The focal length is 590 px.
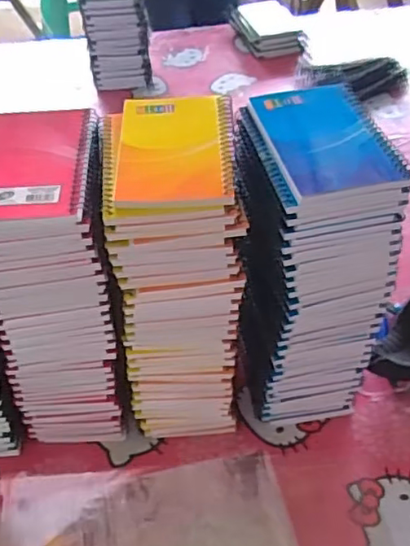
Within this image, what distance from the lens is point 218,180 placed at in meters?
0.40

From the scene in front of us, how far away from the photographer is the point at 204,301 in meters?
0.45

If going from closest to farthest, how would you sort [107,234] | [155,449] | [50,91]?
[107,234], [155,449], [50,91]

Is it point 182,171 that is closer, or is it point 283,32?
point 182,171

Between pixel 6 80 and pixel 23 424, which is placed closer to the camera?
pixel 23 424

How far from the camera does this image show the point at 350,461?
54.1 centimetres

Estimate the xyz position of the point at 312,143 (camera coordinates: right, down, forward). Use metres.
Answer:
(0.079, -0.095, 0.436)

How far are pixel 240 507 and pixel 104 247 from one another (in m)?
0.27

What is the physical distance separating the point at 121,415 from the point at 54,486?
0.296 ft

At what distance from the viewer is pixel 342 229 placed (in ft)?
1.38

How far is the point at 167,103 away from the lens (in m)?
0.47

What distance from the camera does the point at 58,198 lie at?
391 millimetres

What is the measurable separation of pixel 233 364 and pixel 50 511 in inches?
7.61

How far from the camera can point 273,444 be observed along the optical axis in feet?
1.82

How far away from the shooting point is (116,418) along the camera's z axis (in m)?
0.55

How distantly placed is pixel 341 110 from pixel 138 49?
1.993ft

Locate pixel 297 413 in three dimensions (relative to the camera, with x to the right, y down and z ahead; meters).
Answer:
(0.091, 0.138, 0.573)

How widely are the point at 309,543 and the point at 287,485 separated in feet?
0.17

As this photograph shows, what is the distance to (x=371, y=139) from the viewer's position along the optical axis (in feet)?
1.42

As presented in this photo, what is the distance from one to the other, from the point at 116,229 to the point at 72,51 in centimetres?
86.7

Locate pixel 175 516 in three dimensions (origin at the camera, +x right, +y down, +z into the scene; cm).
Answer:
(-2.5, 21.0, 50.0)

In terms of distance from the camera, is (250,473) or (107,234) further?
(250,473)

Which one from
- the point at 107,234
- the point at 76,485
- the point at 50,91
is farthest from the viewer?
the point at 50,91
